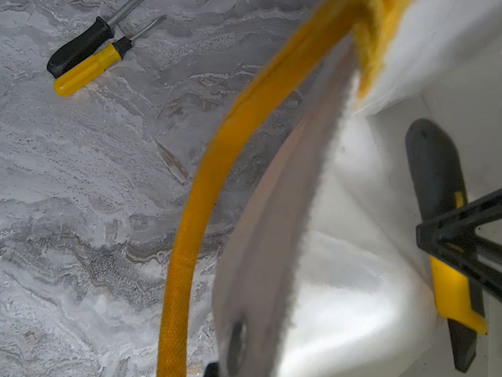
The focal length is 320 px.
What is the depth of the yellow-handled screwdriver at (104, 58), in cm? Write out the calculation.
Real span ≈ 13.7 cm
Edge pixels: (56, 91), (164, 18)
Span in the image = √((164 - 56)² + (91 - 18)²) = 130 px
Depth = focal length · real span / span in the image = 320 · 13.7 / 130 = 33.7 cm
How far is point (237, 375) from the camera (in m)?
0.07
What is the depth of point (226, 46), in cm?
35.1
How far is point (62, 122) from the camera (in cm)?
33.2
